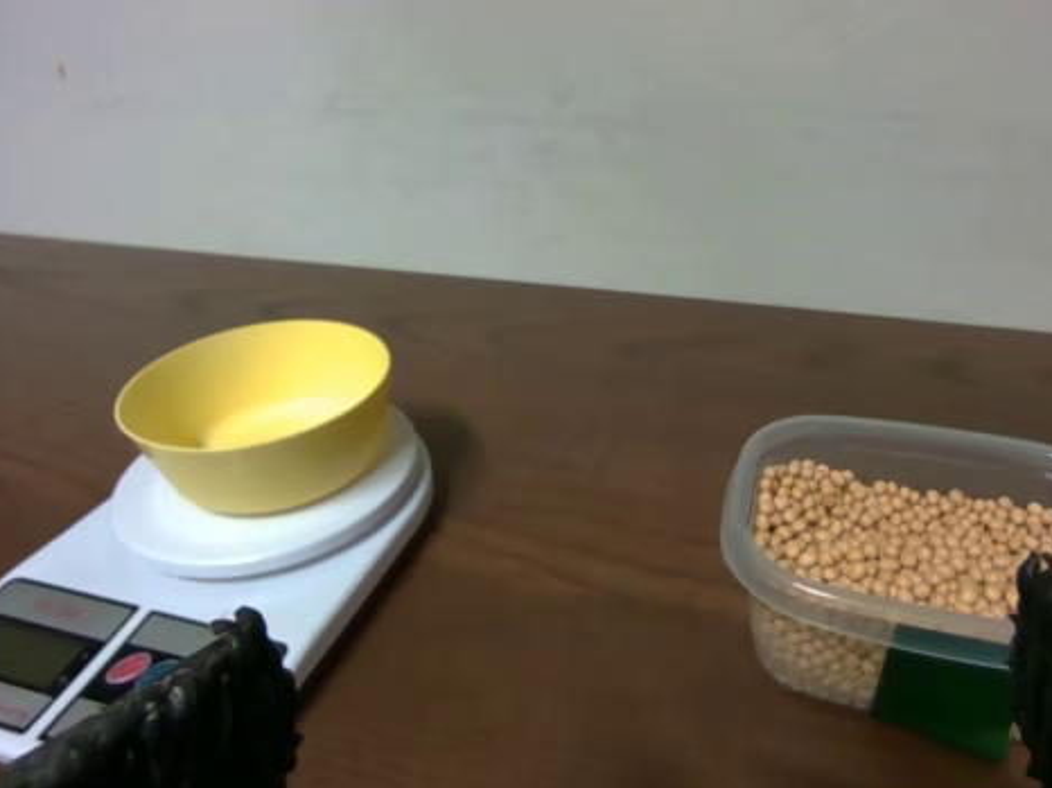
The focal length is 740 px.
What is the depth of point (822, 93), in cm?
52.3
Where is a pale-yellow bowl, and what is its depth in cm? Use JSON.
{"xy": [251, 414], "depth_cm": 38.3}
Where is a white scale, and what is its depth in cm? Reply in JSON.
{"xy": [91, 619], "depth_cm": 29.7}
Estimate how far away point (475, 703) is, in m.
0.29
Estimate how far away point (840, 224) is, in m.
0.57
